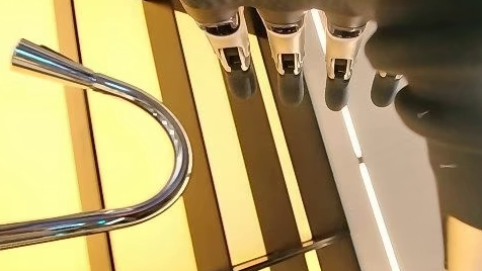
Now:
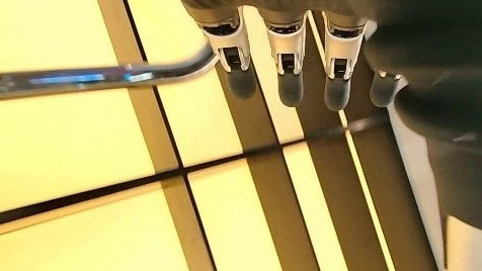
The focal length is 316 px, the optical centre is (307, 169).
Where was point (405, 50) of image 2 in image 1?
on the gripper
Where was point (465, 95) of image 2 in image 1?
on the gripper
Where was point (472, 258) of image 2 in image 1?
on the gripper
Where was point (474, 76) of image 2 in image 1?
on the gripper
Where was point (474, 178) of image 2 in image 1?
on the gripper
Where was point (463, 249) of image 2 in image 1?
on the gripper
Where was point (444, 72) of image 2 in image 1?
on the gripper
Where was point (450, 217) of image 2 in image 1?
on the gripper
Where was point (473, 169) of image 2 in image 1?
on the gripper
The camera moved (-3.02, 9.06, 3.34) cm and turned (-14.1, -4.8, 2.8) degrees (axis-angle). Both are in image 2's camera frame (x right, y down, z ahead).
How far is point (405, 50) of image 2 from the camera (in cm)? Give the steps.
Same point in image 1: it moves with the camera, so can't triangulate
Estimated depth ≈ 6.4 cm
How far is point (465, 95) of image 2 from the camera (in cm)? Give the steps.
Same point in image 1: it moves with the camera, so can't triangulate
Estimated depth ≈ 6.1 cm
